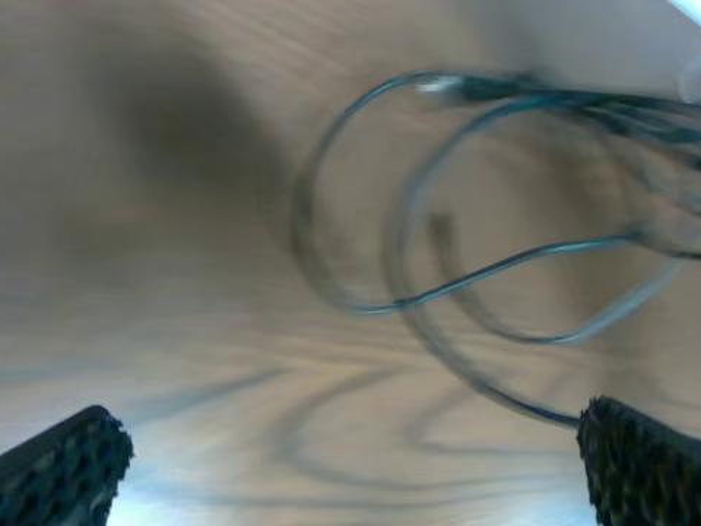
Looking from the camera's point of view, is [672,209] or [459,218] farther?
[672,209]

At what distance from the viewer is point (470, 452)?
0.34 m

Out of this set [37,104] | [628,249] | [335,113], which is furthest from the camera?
[628,249]

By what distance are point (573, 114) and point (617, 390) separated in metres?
0.28

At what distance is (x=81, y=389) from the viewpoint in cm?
22.6

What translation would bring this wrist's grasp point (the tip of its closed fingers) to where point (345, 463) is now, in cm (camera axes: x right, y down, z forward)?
(-0.2, 9.0, 19.7)

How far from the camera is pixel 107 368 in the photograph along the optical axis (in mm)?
233

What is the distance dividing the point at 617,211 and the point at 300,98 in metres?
0.37

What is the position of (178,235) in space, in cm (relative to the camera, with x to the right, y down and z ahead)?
(-9.5, -1.5, 26.2)

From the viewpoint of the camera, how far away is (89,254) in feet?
0.78

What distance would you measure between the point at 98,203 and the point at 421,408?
0.24 metres

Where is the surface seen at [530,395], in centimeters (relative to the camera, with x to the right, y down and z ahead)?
(14.8, 10.8, 38.8)

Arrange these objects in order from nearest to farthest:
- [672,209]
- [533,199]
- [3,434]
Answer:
[3,434]
[533,199]
[672,209]

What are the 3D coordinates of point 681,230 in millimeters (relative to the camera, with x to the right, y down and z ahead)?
(400, -40, 571)

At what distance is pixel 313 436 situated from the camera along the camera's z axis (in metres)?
0.28

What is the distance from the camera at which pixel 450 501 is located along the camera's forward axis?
32.8cm

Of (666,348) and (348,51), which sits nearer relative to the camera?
(348,51)

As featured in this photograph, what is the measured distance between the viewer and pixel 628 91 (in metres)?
0.56

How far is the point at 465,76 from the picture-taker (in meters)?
0.41

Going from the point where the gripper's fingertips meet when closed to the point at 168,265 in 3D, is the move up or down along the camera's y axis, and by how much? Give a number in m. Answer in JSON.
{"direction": "up", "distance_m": 0.033}

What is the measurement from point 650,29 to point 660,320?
1.262 feet

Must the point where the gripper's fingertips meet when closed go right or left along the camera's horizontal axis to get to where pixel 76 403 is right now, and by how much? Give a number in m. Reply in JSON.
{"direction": "left", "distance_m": 0.130}

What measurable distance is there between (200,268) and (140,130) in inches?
3.24

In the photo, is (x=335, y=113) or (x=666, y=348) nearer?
(x=335, y=113)

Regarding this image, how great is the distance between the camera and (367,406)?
0.31m

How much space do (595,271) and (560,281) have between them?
0.06 m

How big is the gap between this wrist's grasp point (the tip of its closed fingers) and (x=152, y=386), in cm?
18.1
